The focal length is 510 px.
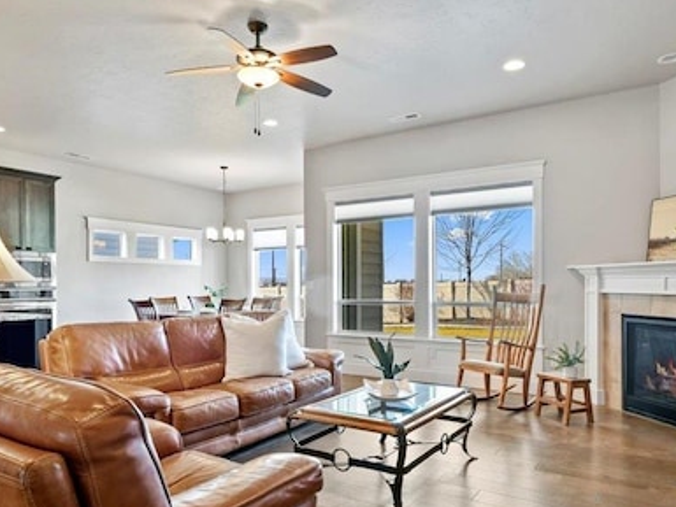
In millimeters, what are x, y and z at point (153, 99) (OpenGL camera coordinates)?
(-1818, 1503, -5069)

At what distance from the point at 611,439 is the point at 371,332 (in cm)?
324

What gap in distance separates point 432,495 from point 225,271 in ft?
25.3

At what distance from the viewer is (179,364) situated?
3.71m

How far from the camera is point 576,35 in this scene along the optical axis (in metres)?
3.87

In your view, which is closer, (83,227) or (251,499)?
(251,499)

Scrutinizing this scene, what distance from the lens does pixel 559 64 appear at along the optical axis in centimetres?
432

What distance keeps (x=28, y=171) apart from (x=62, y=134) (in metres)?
1.00

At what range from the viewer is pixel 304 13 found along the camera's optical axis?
3497mm

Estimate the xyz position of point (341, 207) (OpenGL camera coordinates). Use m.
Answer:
(0.04, 0.58, -6.72)

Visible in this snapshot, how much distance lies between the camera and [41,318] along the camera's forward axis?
197 inches

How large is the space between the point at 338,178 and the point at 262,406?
3882mm

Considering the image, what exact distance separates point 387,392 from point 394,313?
3376 millimetres

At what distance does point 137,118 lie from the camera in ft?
18.5

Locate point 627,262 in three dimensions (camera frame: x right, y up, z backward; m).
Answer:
(2.66, -0.09, -4.73)

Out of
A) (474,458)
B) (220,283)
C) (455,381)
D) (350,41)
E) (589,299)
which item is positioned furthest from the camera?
(220,283)

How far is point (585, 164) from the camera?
5053 millimetres

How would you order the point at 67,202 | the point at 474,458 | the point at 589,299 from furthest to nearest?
the point at 67,202 > the point at 589,299 > the point at 474,458

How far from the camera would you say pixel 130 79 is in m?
4.58

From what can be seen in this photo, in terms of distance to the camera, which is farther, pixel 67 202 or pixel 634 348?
pixel 67 202

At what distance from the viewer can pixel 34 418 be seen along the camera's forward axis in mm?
1087

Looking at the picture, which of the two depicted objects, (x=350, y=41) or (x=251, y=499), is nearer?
(x=251, y=499)

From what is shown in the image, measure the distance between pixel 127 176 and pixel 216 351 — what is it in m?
5.39
